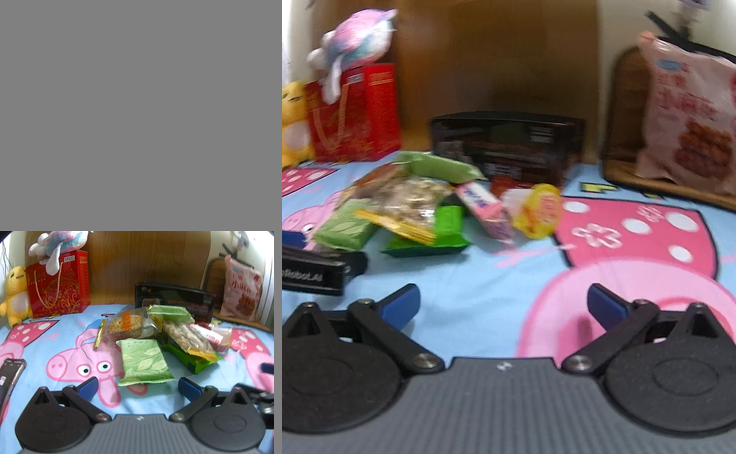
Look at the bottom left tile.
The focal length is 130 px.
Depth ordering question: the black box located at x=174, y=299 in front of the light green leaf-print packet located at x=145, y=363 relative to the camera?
no
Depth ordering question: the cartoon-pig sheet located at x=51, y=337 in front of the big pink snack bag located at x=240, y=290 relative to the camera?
yes
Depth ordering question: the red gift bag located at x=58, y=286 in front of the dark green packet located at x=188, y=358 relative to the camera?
no
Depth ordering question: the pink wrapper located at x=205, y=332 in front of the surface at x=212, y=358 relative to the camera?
no
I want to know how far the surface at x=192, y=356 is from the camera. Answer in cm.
16.0 centimeters
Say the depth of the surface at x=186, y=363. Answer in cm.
16.9 centimeters
